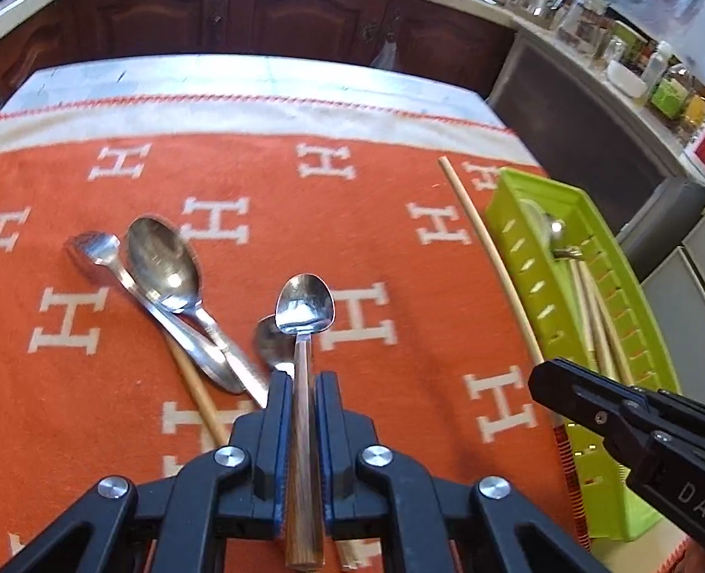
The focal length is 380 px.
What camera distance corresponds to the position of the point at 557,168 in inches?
32.06

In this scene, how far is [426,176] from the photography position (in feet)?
1.13

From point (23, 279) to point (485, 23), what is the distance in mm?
1144

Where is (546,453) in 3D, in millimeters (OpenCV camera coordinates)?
(131, 109, 211)

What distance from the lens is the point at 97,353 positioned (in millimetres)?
173

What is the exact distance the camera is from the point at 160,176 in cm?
25.9

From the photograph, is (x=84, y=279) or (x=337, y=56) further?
(x=337, y=56)

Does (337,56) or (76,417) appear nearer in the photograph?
(76,417)

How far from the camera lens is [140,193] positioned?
245 millimetres

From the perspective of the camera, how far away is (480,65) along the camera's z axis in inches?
37.43

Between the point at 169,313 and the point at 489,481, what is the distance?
0.18 m

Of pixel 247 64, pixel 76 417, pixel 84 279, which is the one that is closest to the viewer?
pixel 76 417

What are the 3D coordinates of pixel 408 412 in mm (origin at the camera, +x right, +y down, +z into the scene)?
(33, 71, 206)

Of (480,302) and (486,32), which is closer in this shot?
(480,302)

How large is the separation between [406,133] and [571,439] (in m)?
0.33

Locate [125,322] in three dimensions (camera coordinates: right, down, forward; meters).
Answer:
(-0.127, 0.021, 0.189)

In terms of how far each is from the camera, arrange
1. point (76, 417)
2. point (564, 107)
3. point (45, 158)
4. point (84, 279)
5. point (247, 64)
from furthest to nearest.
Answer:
point (564, 107) → point (247, 64) → point (45, 158) → point (84, 279) → point (76, 417)

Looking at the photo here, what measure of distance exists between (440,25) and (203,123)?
0.84 m

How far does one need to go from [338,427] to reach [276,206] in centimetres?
21.0

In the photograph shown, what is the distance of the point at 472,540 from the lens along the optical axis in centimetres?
6.4

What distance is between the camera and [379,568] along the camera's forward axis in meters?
0.15

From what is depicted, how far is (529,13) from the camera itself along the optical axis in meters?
0.88

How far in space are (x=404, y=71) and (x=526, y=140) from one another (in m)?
0.38
